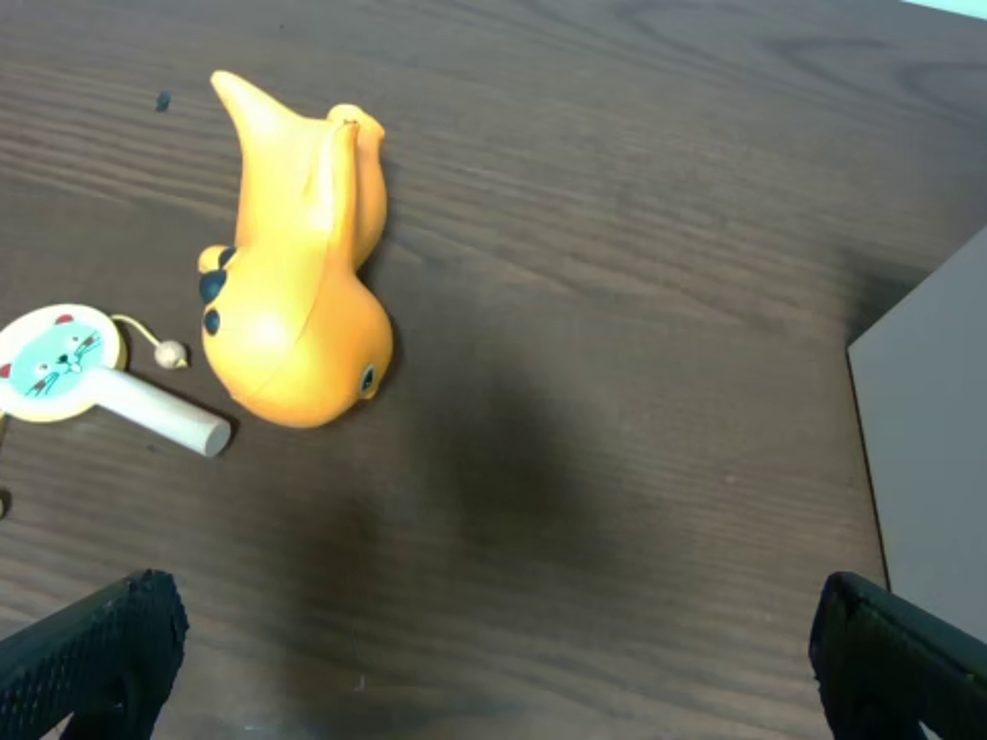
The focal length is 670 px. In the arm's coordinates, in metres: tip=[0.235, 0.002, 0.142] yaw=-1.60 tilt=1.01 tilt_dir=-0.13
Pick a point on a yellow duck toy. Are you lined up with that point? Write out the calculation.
Yellow duck toy: pixel (299, 327)
Going straight down, the gripper lands at: (414, 702)
Error right in the picture ≈ -0.048 m
Error up in the picture ≈ 0.106 m
Picture right, in the arm's axes = (cos(yaw), sin(yaw)) = (cos(-1.60), sin(-1.60)) = (-0.029, -1.000)
Picture up, in the arm's axes = (-sin(yaw), cos(yaw)) = (1.000, -0.029)
Move = error right * picture right + error up * picture up = -0.048 * (-0.029, -1.000) + 0.106 * (1.000, -0.029) = (0.107, 0.045) m
New position = tip + move = (0.235, 0.002) + (0.107, 0.045) = (0.342, 0.047) m
Distance to move = sqrt(0.107^2 + 0.045^2) = 0.116 m
Lined up (within 0.02 m)? 0.116 >= 0.02, so no
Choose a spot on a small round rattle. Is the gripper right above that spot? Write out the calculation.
Small round rattle: pixel (56, 356)
Going straight down, the gripper lands at: (414, 702)
Error right in the picture ≈ -0.149 m
Error up in the picture ≈ 0.119 m
Picture right, in the arm's axes = (cos(yaw), sin(yaw)) = (cos(-1.60), sin(-1.60)) = (-0.029, -1.000)
Picture up, in the arm's axes = (-sin(yaw), cos(yaw)) = (1.000, -0.029)
Move = error right * picture right + error up * picture up = -0.149 * (-0.029, -1.000) + 0.119 * (1.000, -0.029) = (0.123, 0.146) m
New position = tip + move = (0.235, 0.002) + (0.123, 0.146) = (0.358, 0.148) m
Distance to move = sqrt(0.123^2 + 0.146^2) = 0.191 m
Lined up (within 0.02 m)? 0.191 >= 0.02, so no
